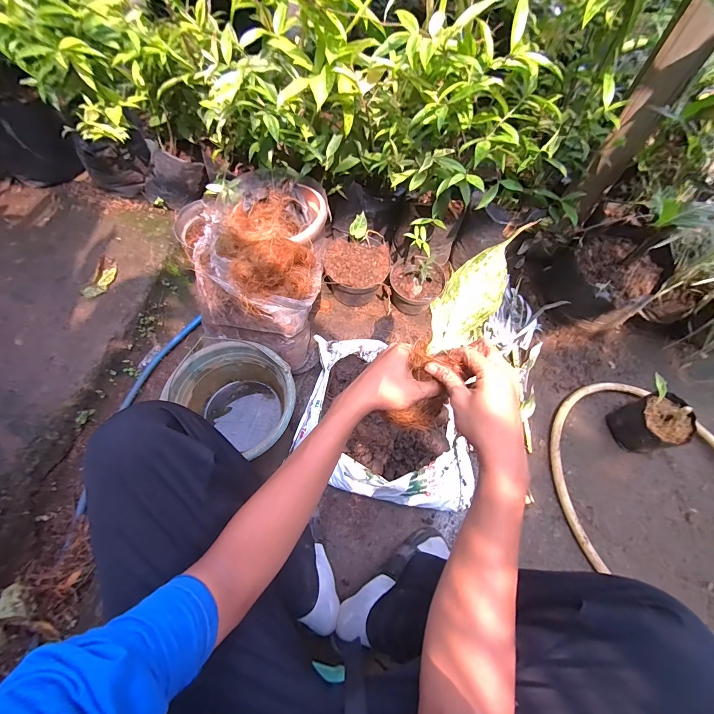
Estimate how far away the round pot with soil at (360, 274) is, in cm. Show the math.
Opposite edges: (356, 241), (356, 307)
True size ~ 17.8 cm
Size in pixels = 307 - 241 = 66 px
Focal length ~ 340 px
Distance = focal length * true size / size in pixels = 340 * 17.8 / 66 = 91.7 cm
